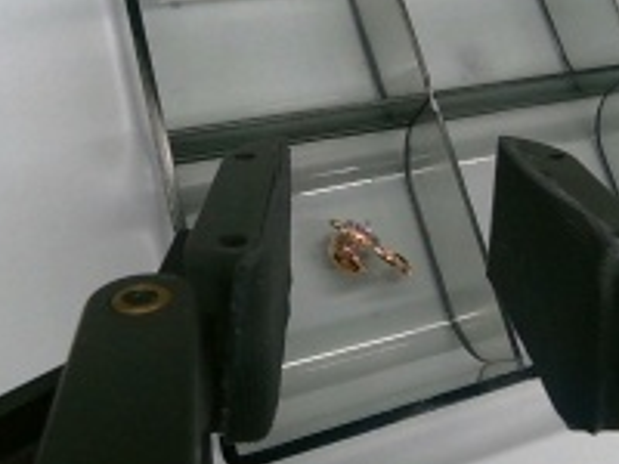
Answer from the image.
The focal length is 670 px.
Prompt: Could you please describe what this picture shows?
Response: A black two-fingered gripper is positioned over a clear, divided container with a small, shiny gold-coloured object in one of its compartments, all on a pale surface.

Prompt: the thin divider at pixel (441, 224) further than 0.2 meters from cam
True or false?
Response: False

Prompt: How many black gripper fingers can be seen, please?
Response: Two fingers.

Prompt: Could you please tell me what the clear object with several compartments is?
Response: It is a transparent divided tray or organizer.

